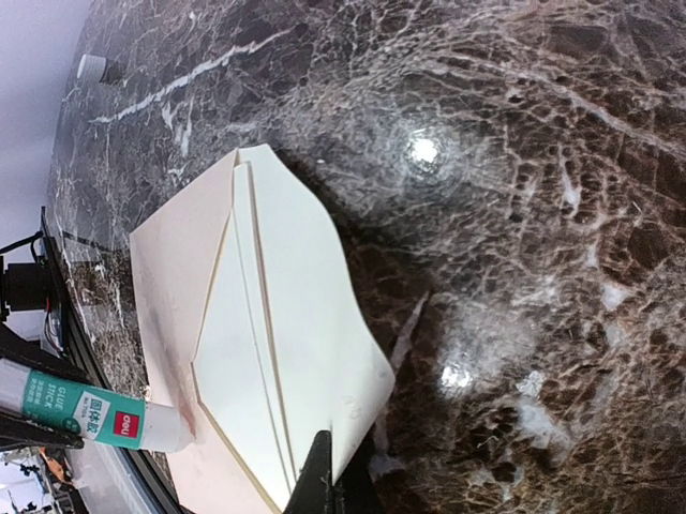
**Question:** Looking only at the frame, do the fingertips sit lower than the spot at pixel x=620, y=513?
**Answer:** no

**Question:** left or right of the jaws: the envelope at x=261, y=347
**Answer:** left

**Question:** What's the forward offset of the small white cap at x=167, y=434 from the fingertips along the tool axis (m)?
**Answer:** 0.024 m

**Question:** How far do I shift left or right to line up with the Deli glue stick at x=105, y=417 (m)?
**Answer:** 0.089 m to the left

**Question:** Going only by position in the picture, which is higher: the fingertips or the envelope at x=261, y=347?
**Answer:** the envelope at x=261, y=347

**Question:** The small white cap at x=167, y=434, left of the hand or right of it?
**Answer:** left

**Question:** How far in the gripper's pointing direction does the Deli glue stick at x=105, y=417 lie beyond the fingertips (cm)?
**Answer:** 1.5 cm

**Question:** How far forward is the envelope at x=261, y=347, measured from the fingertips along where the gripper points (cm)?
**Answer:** 2.7 cm

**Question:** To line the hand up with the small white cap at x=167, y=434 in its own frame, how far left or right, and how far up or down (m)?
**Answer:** 0.069 m to the left and 0.035 m down

